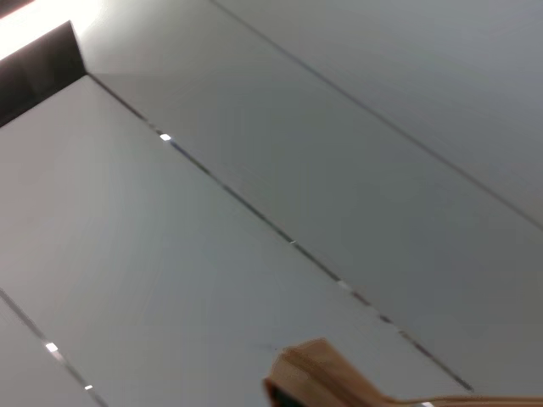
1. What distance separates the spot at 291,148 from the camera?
733 millimeters
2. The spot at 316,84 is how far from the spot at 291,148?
141 millimeters
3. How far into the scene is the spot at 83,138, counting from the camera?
1013 millimeters
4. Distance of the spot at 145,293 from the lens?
865 millimeters
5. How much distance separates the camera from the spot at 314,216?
808 millimeters
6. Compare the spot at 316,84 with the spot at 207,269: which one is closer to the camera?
the spot at 316,84
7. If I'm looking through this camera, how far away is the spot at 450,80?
474 millimeters
